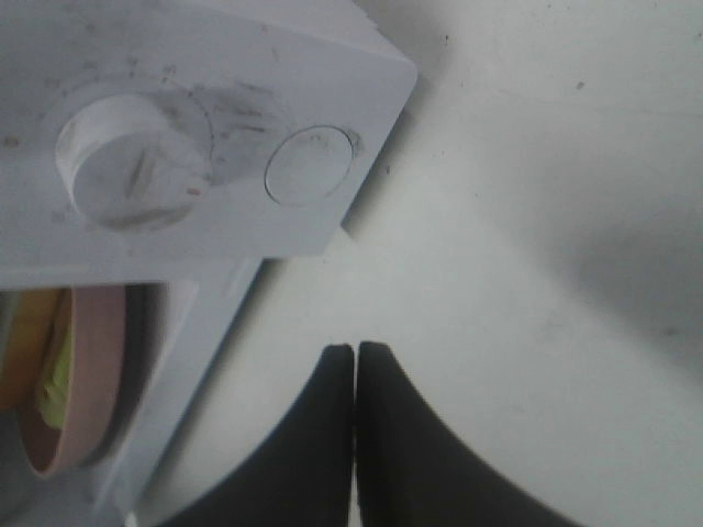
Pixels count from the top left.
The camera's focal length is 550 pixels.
the round button physical width: 0.035 m
